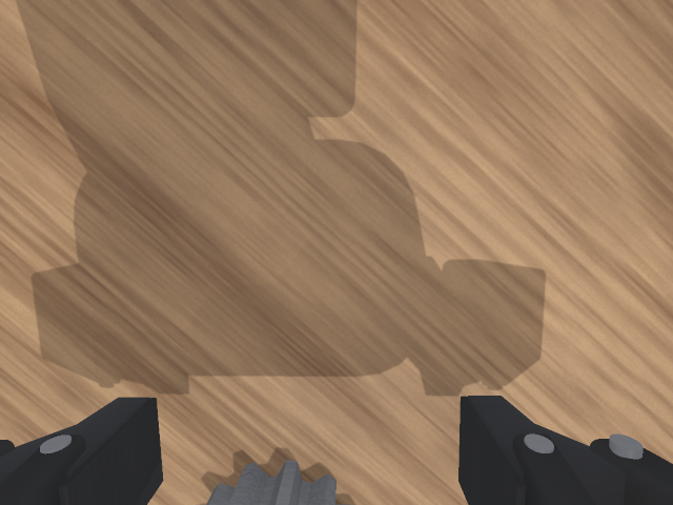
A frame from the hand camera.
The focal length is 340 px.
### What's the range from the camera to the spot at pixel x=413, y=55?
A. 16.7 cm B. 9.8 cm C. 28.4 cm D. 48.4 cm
B

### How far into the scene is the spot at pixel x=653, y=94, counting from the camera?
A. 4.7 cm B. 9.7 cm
B

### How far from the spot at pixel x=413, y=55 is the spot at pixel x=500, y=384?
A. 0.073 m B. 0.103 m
B

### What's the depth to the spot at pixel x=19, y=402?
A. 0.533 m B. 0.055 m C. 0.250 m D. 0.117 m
D

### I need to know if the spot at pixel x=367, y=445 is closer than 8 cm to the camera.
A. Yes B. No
B

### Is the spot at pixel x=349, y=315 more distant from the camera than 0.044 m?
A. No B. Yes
B

